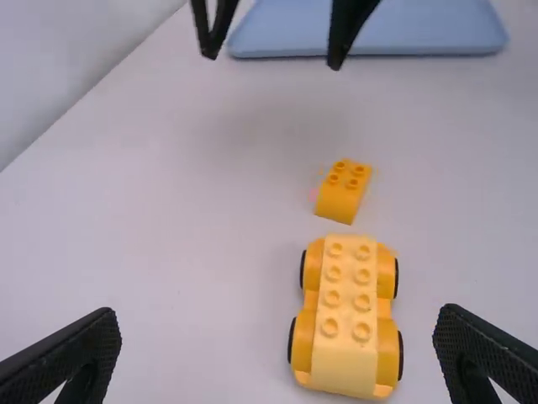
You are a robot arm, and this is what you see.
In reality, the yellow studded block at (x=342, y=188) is 3.4 cm wide.
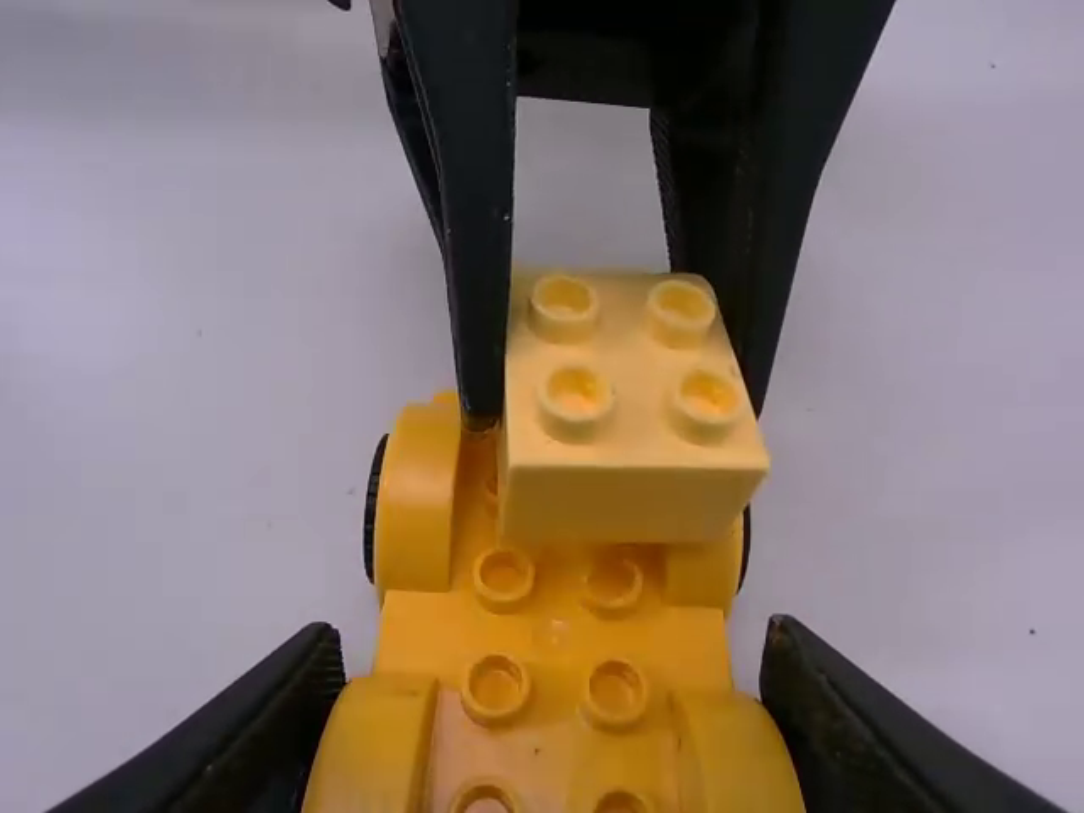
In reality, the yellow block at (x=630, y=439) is 3.1 cm wide.
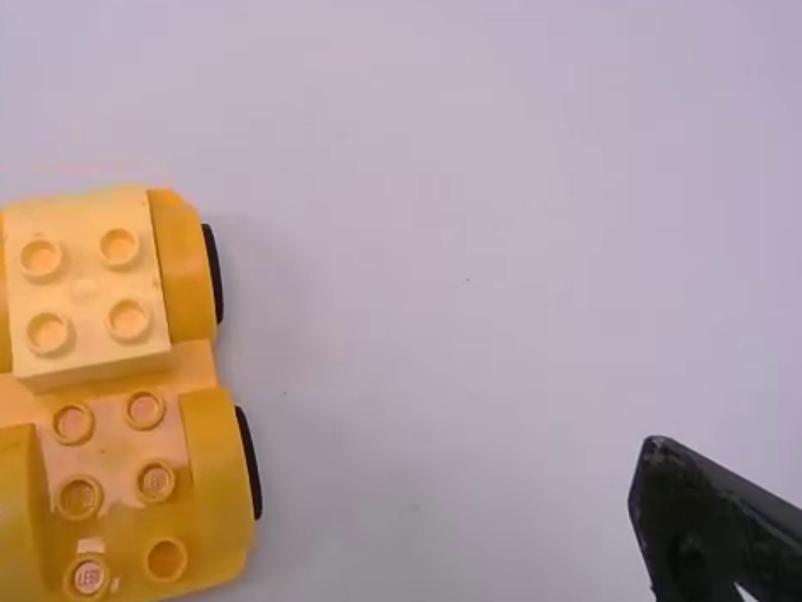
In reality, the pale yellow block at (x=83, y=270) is 3.1 cm wide.
